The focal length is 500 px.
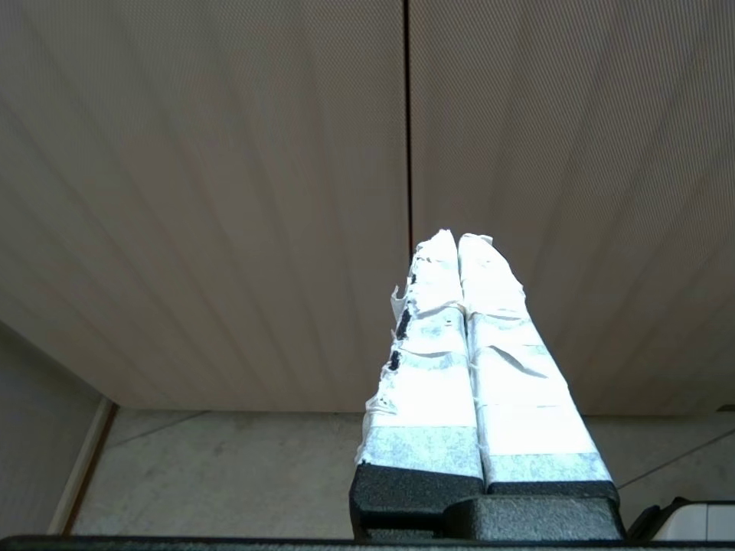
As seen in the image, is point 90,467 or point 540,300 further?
point 90,467

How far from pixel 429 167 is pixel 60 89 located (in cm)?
21.2

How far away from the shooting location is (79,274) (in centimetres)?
45.4

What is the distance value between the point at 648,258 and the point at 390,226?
206 mm

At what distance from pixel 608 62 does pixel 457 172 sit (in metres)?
0.10

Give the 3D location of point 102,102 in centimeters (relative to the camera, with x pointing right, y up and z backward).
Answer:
(-14.8, 9.8, -29.8)

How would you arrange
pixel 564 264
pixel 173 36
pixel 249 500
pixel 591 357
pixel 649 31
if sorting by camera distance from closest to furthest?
pixel 649 31, pixel 173 36, pixel 564 264, pixel 591 357, pixel 249 500

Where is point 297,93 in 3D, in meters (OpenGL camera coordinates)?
(-0.037, 0.099, -0.279)

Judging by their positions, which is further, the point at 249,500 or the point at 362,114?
the point at 249,500

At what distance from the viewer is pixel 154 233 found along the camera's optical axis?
1.296 ft

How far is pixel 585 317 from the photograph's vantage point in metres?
0.46

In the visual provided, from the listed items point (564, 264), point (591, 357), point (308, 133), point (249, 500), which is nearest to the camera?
point (308, 133)

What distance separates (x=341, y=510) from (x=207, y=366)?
0.915 feet

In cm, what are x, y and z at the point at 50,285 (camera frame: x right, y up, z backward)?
(-28.2, -1.0, -47.6)

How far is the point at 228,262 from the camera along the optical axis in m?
0.42

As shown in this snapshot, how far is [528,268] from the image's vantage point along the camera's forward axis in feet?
1.30

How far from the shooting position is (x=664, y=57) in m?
0.24

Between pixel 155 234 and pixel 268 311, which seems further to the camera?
pixel 268 311

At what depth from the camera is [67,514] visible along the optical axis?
0.70 m

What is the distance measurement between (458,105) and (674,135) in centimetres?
13.0

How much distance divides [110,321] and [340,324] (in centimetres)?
23.0

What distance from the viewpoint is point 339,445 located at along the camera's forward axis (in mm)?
740

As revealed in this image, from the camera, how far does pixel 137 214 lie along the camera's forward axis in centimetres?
37.8
